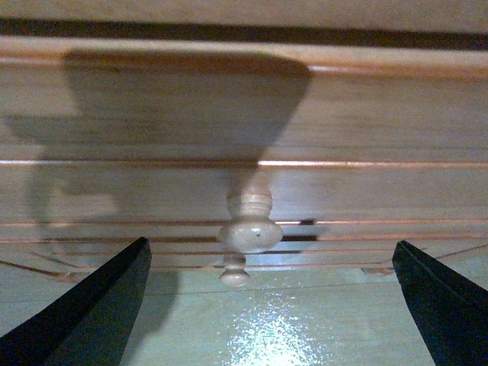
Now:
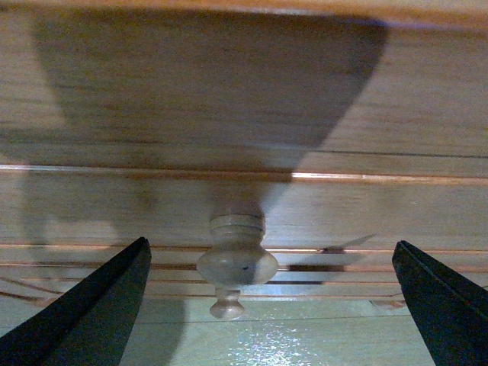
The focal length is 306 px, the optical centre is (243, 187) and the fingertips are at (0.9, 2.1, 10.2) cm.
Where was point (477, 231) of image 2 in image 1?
[445, 203]
